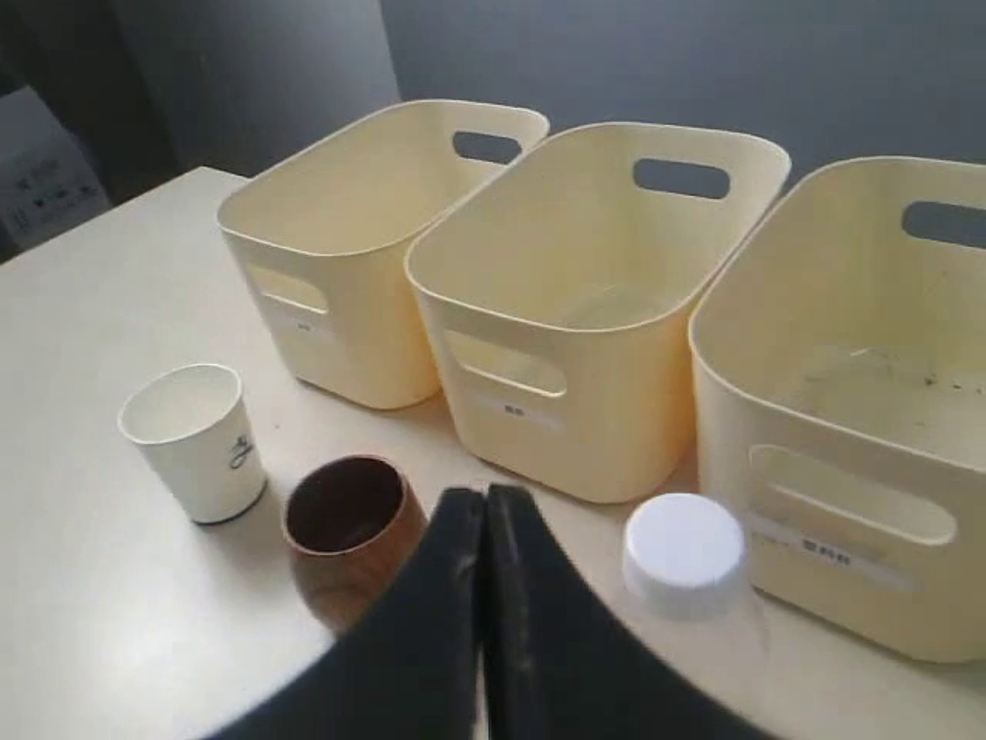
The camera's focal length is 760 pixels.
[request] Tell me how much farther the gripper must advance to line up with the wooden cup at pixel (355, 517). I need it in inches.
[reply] 10.6 in
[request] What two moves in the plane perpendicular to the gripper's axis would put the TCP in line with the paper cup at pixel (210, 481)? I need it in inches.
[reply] left by 6.7 in, down by 6.9 in
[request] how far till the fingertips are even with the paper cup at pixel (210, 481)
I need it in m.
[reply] 0.311 m
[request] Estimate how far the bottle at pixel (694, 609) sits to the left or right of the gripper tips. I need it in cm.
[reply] right by 6.6 cm
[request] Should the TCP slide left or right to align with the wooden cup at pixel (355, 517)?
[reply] left
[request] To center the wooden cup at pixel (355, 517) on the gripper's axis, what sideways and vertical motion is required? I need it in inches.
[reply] left by 2.9 in, down by 6.9 in
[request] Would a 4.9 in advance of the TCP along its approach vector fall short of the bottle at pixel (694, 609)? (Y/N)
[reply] N
